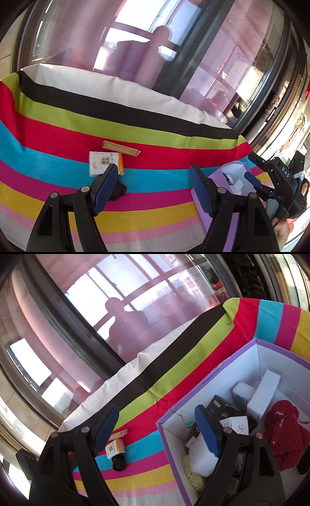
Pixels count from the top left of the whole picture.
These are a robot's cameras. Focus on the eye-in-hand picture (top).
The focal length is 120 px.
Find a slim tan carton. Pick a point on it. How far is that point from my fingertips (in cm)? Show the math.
Where the fingertips would meet: at (152, 165), depth ≈ 13.1 cm
Slim tan carton: at (121, 148), depth ≈ 25.4 cm
Ahead = object depth - fingertip depth = 25.4 - 13.1 = 12.3 cm
Right of the fingertips ≈ -6.9 cm
Down from the fingertips ≈ -0.4 cm
Distance = √(ahead² + right² + down²) = √(12.3² + (-6.9)² + (-0.4)²) = 14.1 cm
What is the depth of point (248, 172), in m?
0.213
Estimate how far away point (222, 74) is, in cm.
41.2
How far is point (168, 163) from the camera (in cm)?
33.3
